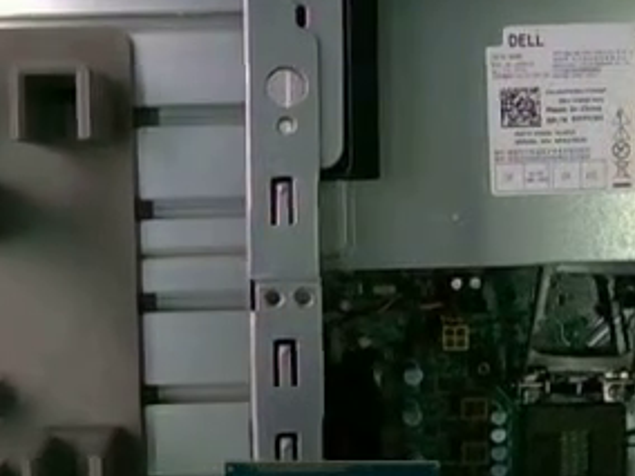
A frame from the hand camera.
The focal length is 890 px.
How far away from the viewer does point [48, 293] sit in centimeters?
Roughly 37.2 cm.
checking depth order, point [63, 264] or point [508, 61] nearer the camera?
Point [508, 61].
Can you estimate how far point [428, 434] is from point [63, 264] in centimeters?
Roughly 16.8 cm.
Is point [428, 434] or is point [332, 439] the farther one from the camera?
Point [428, 434].
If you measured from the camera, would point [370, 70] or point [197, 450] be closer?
Point [370, 70].
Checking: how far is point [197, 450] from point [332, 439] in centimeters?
Roughly 17.4 cm.
